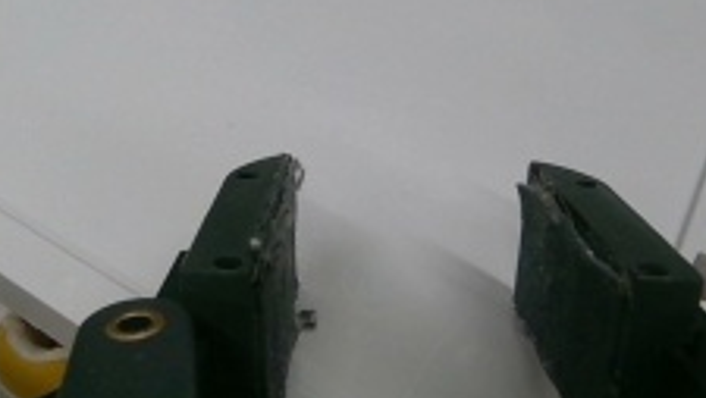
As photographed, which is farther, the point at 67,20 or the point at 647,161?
the point at 67,20

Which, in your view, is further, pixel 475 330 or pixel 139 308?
pixel 475 330

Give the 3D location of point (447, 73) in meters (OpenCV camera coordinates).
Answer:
(0.021, -0.028, 0.154)

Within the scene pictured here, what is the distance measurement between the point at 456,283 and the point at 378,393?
0.080ft

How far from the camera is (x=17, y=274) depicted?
0.108m

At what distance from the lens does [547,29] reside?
166 millimetres

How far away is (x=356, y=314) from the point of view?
11.1 cm

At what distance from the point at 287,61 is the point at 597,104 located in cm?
6.9

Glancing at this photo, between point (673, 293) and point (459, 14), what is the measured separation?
0.383 ft

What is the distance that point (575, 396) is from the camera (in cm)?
7.9

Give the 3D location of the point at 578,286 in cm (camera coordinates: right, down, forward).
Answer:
(2.6, 1.0, 7.9)

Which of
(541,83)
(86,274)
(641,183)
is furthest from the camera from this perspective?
(541,83)

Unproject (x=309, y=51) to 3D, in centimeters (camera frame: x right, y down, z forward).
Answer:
(-1.0, -3.4, 15.8)

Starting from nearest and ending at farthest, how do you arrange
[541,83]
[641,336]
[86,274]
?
1. [641,336]
2. [86,274]
3. [541,83]

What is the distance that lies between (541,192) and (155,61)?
0.098 metres

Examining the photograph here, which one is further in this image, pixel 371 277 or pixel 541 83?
pixel 541 83

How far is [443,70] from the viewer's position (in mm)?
155

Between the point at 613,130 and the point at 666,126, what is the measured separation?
0.039 feet

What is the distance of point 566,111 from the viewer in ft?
0.480

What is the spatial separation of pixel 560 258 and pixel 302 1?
111 mm

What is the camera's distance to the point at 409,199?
128 mm

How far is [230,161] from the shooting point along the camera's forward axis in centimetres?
13.3

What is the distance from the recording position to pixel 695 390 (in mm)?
66
